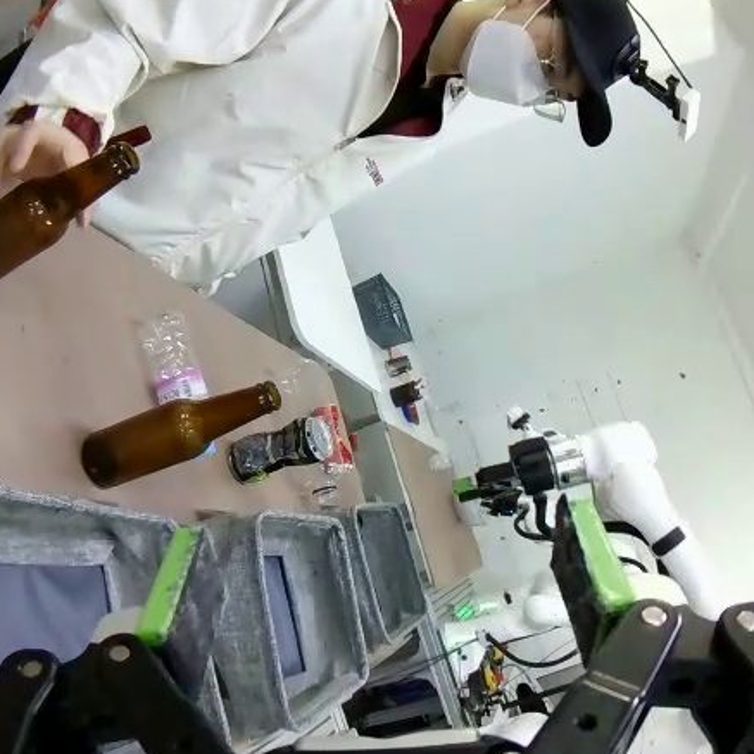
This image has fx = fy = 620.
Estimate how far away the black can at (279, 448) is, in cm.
81.9
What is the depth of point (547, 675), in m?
2.558
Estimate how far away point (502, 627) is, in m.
2.025
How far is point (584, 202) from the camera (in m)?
2.860
